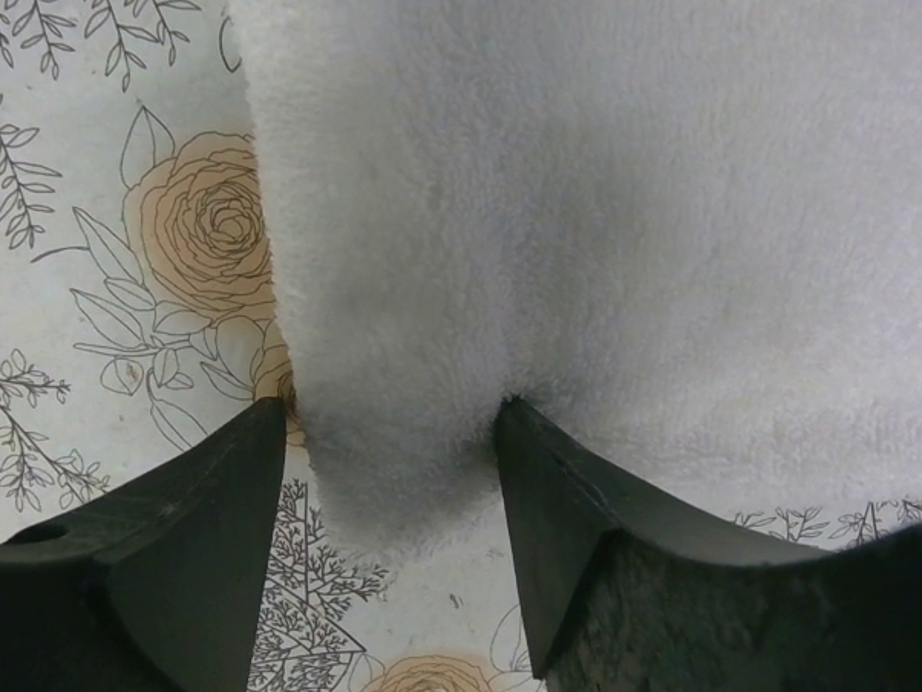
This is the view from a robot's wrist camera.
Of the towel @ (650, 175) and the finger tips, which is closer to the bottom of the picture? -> The finger tips are closer to the bottom edge than the towel @ (650, 175).
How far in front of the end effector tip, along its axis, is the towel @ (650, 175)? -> About 22 mm.
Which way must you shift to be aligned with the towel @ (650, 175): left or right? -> The answer is right.
